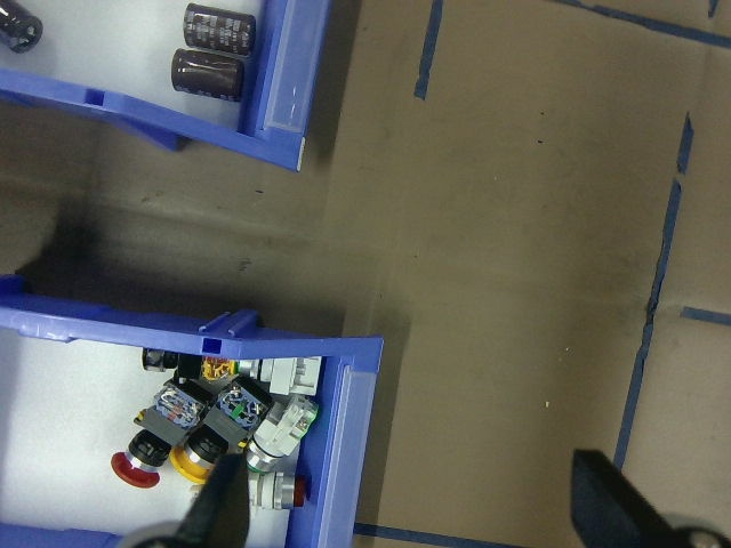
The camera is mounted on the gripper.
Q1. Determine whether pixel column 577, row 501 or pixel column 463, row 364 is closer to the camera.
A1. That would be pixel column 577, row 501.

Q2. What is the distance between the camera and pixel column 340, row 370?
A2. Maybe 372 millimetres.

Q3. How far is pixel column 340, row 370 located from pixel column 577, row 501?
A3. They're about 243 millimetres apart.

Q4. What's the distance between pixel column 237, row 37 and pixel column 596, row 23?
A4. It's about 296 millimetres.

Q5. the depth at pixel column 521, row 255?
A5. The camera is 448 millimetres from pixel column 521, row 255.

